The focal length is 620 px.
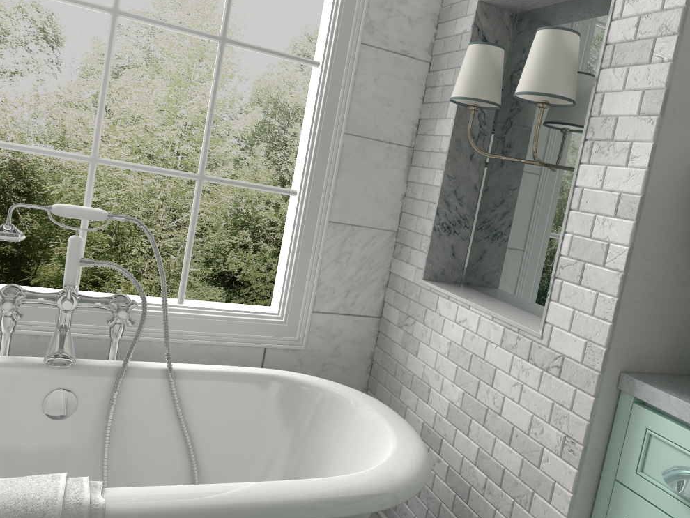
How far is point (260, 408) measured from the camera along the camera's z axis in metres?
2.24

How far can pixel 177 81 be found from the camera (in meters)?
7.00

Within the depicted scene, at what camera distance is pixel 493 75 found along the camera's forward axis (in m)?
2.11

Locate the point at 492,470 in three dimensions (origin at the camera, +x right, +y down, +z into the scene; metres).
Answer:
(0.46, 0.66, 1.96)

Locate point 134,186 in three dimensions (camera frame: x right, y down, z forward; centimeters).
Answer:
(-241, -83, 705)

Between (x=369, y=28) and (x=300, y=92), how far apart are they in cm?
529

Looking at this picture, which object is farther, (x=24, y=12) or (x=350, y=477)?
(x=24, y=12)

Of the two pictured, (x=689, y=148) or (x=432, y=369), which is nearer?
(x=689, y=148)

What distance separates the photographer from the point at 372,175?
2579 mm

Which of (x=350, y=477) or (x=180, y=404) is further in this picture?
(x=180, y=404)

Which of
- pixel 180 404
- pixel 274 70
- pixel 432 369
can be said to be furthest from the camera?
pixel 274 70

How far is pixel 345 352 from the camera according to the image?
2.70m

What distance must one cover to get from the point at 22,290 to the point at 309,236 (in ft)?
3.47

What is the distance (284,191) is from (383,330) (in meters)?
0.75

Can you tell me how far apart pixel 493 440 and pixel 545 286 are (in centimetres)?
53

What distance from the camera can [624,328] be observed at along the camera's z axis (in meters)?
1.62

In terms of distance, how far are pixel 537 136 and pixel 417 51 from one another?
88cm

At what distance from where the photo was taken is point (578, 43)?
1.80 m

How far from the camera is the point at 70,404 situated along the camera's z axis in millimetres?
1998

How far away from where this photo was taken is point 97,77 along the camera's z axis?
6.67 metres

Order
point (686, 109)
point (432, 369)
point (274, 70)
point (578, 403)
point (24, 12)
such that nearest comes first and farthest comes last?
point (686, 109) → point (578, 403) → point (432, 369) → point (24, 12) → point (274, 70)

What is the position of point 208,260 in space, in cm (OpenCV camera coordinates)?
(-167, 2, 755)

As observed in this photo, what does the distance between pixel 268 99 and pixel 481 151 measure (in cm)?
566
